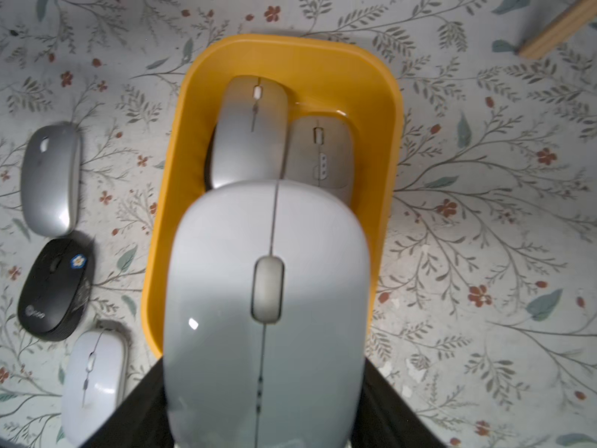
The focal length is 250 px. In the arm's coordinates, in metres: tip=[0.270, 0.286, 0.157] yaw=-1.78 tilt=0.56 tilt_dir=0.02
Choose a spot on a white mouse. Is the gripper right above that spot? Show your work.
White mouse: at (267, 310)
Going straight down, the gripper lands at: (267, 362)
Offset right in the image: about 0.004 m
Offset up in the image: about 0.026 m
Image right, in the arm's axes = (cos(yaw), sin(yaw)) = (cos(-1.78), sin(-1.78)) = (-0.208, -0.978)
Image up, in the arm's axes = (-sin(yaw), cos(yaw)) = (0.978, -0.208)
Move = offset right * image right + offset up * image up = 0.004 * (-0.208, -0.978) + 0.026 * (0.978, -0.208) = (0.025, -0.009) m
New position = tip + move = (0.270, 0.286) + (0.025, -0.009) = (0.295, 0.277) m
Length of the move = sqrt(0.025^2 + (-0.009)^2) = 0.027 m
Lined up (within 0.02 m)? 0.027 >= 0.02, so no
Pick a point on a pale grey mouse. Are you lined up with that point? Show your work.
Pale grey mouse: at (321, 155)
Going straight down, the gripper lands at: (267, 362)
Offset right in the image: about 0.029 m
Offset up in the image: about 0.109 m
Image right, in the arm's axes = (cos(yaw), sin(yaw)) = (cos(-1.78), sin(-1.78)) = (-0.208, -0.978)
Image up, in the arm's axes = (-sin(yaw), cos(yaw)) = (0.978, -0.208)
Move = offset right * image right + offset up * image up = 0.029 * (-0.208, -0.978) + 0.109 * (0.978, -0.208) = (0.101, -0.051) m
New position = tip + move = (0.270, 0.286) + (0.101, -0.051) = (0.371, 0.235) m
Length of the move = sqrt(0.101^2 + (-0.051)^2) = 0.113 m
Lined up (within 0.02 m)? 0.113 >= 0.02, so no
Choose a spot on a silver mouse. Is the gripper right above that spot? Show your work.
Silver mouse: at (247, 131)
Going straight down, the gripper lands at: (267, 362)
Offset right in the image: about -0.029 m
Offset up in the image: about 0.124 m
Image right, in the arm's axes = (cos(yaw), sin(yaw)) = (cos(-1.78), sin(-1.78)) = (-0.208, -0.978)
Image up, in the arm's axes = (-sin(yaw), cos(yaw)) = (0.978, -0.208)
Move = offset right * image right + offset up * image up = -0.029 * (-0.208, -0.978) + 0.124 * (0.978, -0.208) = (0.127, 0.003) m
New position = tip + move = (0.270, 0.286) + (0.127, 0.003) = (0.397, 0.289) m
Length of the move = sqrt(0.127^2 + 0.003^2) = 0.127 m
Lined up (within 0.02 m)? 0.127 >= 0.02, so no
